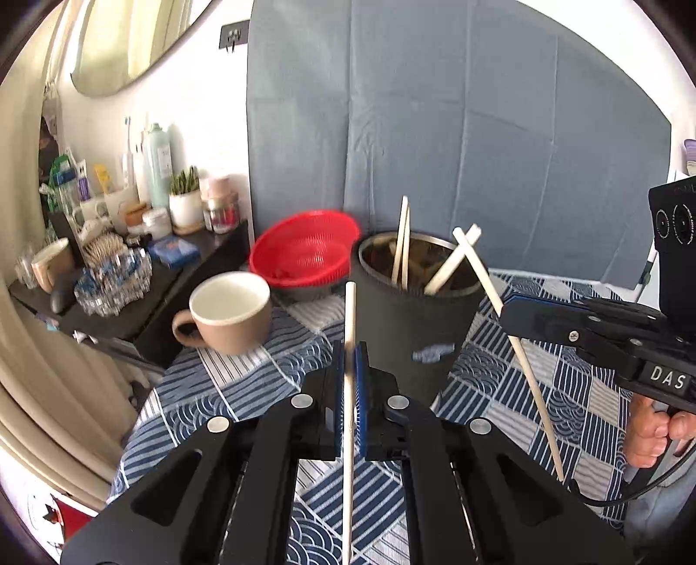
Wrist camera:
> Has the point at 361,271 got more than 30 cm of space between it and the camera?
No.
